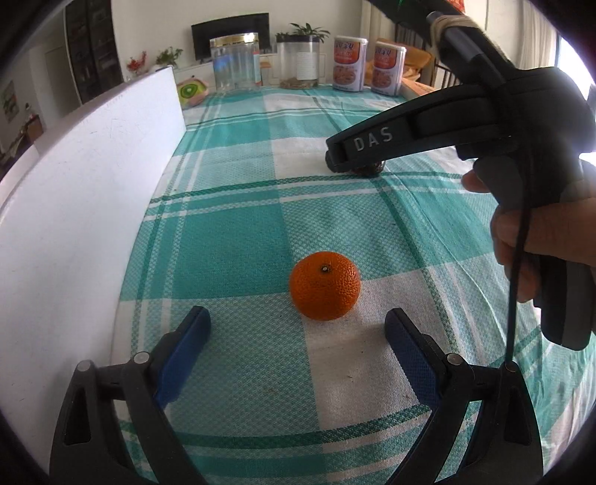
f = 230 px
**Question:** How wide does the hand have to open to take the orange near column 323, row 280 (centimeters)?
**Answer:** 3.3 centimeters

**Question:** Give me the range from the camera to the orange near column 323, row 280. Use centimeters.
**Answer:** 10.0 centimeters

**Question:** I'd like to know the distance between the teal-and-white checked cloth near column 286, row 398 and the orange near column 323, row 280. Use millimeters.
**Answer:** 58 millimeters

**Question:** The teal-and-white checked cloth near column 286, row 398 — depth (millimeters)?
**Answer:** 90 millimeters

